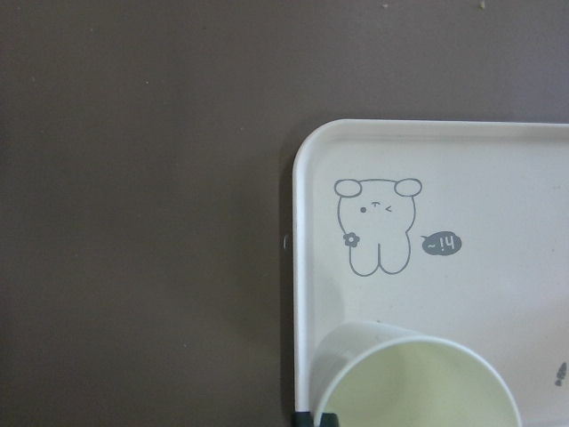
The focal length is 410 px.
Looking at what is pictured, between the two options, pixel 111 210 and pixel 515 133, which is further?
pixel 515 133

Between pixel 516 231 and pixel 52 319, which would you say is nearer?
pixel 52 319

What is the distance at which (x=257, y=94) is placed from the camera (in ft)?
0.853

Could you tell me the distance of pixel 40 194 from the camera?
23.9 cm

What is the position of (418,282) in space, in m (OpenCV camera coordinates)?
(0.089, 0.044, 0.277)

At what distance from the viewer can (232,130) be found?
0.844 feet

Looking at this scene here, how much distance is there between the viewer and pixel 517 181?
289mm

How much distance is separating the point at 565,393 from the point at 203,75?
0.333 m

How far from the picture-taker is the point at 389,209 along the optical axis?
0.897 feet

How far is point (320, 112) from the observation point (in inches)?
10.50

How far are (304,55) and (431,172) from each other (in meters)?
0.114

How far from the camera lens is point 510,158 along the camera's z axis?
0.945ft

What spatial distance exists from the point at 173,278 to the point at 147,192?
55 millimetres

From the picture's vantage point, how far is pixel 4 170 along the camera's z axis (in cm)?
23.6

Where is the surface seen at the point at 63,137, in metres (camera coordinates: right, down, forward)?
(-0.129, -0.046, 0.241)

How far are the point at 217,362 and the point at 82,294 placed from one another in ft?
0.295

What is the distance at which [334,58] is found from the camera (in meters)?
0.268

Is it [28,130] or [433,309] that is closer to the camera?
[28,130]

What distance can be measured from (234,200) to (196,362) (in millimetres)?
102

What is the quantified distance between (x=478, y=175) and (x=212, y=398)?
22.9 centimetres

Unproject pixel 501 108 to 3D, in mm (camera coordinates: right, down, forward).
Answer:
(151, -75, 288)
